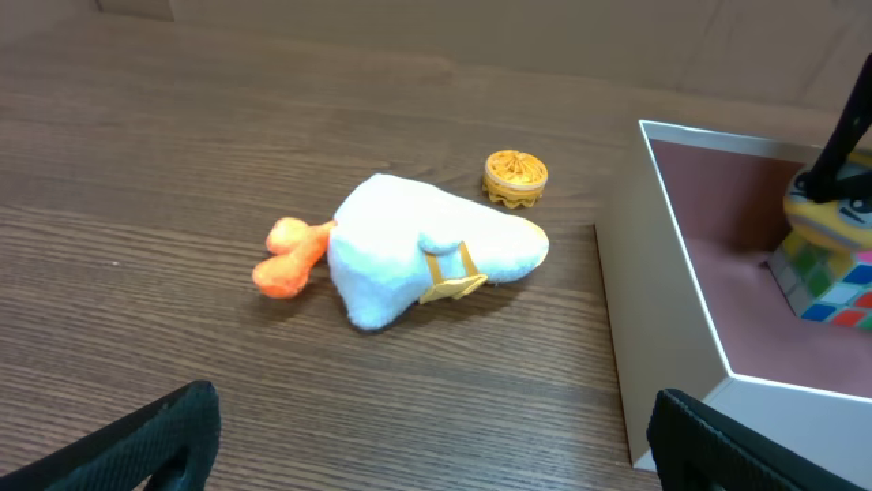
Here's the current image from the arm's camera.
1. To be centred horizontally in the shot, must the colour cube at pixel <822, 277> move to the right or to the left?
Left
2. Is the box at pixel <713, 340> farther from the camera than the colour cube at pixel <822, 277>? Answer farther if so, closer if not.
Closer
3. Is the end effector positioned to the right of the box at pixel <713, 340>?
No
